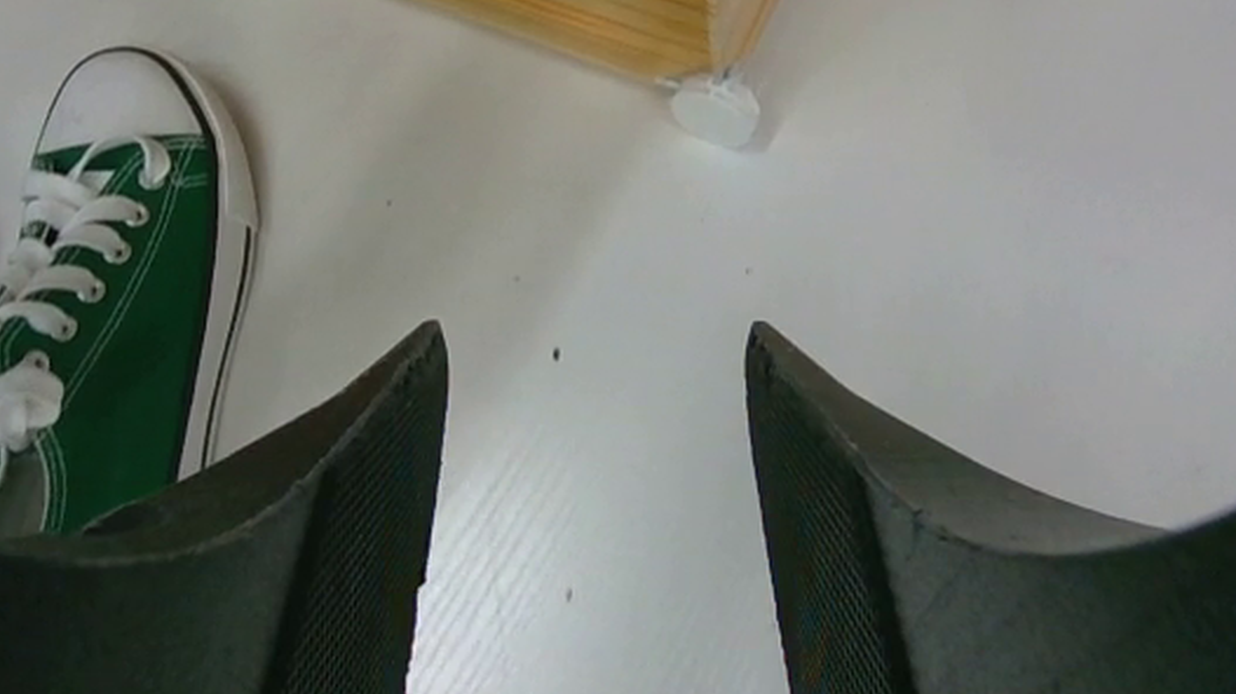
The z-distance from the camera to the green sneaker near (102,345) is thirty-three centimetres.
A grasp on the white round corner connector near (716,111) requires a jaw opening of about four centimetres.
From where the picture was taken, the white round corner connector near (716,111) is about thirty-seven centimetres away.
